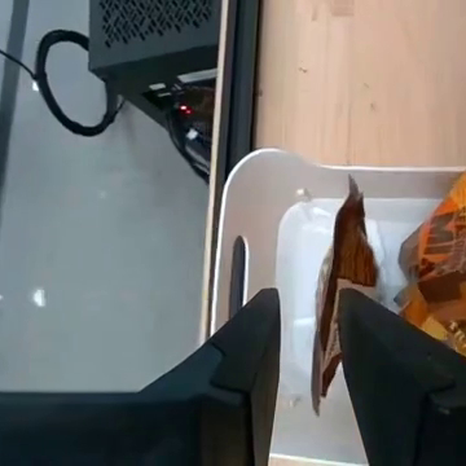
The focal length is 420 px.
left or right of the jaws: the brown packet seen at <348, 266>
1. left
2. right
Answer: 2
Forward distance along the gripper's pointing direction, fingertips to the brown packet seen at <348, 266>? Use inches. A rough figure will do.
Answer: 2 in
